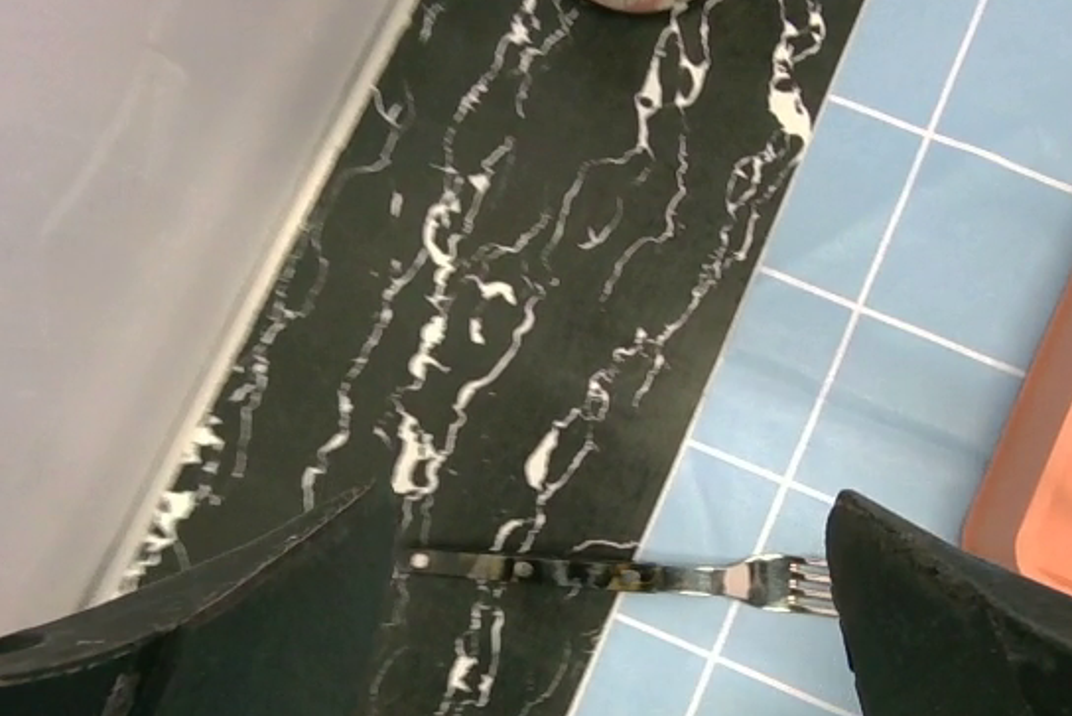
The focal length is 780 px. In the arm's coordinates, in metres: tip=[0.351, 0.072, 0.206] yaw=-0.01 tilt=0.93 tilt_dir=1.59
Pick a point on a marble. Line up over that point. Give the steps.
Marble: pixel (497, 314)
Spot straight below the gripper: (633, 476)
Gap right in the image: about -0.061 m
Gap up in the image: about 0.072 m
Image right, in the arm's axes = (cos(yaw), sin(yaw)) = (cos(-0.01), sin(-0.01)) = (1.000, -0.010)
Image up, in the arm's axes = (-sin(yaw), cos(yaw)) = (0.010, 1.000)
Move = gap right * image right + gap up * image up = -0.061 * (1.000, -0.010) + 0.072 * (0.010, 1.000) = (-0.060, 0.073) m
Goal = tip + move = (0.351, 0.072) + (-0.060, 0.073) = (0.291, 0.145) m
Distance to move = sqrt((-0.060)^2 + 0.073^2) = 0.094 m
Lined up before moving (within 0.02 m)? 0.094 >= 0.02, so no
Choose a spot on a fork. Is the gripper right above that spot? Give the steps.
Fork: pixel (773, 580)
Spot straight below the gripper: (633, 476)
Gap right in the image: about 0.060 m
Gap up in the image: about -0.043 m
Image right, in the arm's axes = (cos(yaw), sin(yaw)) = (cos(-0.01), sin(-0.01)) = (1.000, -0.010)
Image up, in the arm's axes = (-sin(yaw), cos(yaw)) = (0.010, 1.000)
Move = gap right * image right + gap up * image up = 0.060 * (1.000, -0.010) + (-0.043) * (0.010, 1.000) = (0.060, -0.044) m
Goal = tip + move = (0.351, 0.072) + (0.060, -0.044) = (0.411, 0.028) m
Distance to move = sqrt(0.060^2 + (-0.044)^2) = 0.074 m
Lined up (within 0.02 m)? 0.074 >= 0.02, so no
